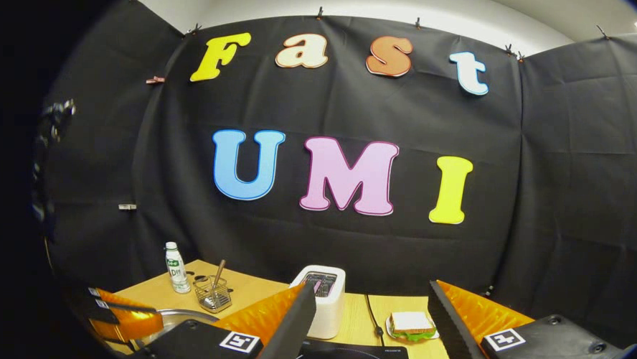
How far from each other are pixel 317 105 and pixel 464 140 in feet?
2.149

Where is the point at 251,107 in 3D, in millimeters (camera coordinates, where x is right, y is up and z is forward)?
(-307, 351, 945)

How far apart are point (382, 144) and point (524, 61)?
3.594 feet

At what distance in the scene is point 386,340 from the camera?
456mm

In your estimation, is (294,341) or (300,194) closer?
(294,341)

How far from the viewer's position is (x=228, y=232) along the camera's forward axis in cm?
95.3

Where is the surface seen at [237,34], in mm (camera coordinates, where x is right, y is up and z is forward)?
(-499, 867, 956)

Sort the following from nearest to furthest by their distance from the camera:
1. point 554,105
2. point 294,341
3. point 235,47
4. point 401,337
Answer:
point 294,341 → point 401,337 → point 554,105 → point 235,47

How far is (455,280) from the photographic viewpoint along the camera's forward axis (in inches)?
32.23

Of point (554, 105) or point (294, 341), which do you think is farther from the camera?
point (554, 105)

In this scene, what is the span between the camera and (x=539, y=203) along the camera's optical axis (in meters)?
0.659

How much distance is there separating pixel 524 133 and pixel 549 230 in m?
0.569

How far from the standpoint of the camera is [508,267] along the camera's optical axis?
2.399 ft

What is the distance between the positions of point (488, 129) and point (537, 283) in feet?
2.792

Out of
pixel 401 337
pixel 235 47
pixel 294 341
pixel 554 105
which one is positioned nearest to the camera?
pixel 294 341

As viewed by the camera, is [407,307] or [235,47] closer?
[407,307]

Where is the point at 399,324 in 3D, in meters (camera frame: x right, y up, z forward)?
(0.192, -0.443, 0.478)

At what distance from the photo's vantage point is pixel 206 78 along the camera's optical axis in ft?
3.124

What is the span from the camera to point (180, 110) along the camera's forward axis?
0.946 m

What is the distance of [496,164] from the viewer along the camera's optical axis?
0.806 meters

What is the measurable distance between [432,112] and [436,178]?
32.6 cm

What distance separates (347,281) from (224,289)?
521mm

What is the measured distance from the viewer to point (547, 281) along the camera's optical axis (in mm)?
507
